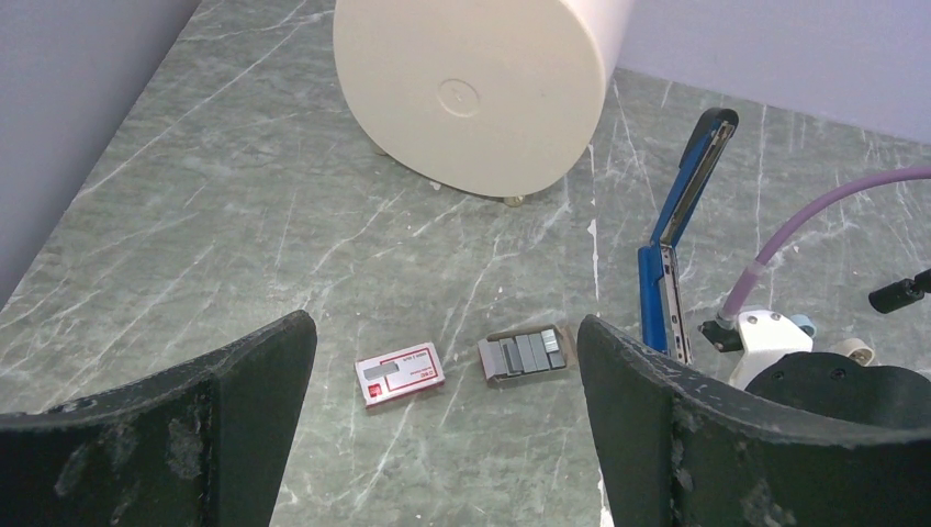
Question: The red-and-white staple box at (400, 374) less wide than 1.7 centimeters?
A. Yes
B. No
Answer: B

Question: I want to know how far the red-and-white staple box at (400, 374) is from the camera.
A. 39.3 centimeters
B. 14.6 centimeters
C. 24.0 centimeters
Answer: A

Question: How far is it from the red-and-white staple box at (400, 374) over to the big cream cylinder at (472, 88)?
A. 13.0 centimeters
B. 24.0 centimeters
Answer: B

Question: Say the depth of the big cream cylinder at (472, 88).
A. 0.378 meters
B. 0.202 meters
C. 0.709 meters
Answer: A

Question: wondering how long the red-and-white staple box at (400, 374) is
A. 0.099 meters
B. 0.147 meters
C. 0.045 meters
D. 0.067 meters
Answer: D

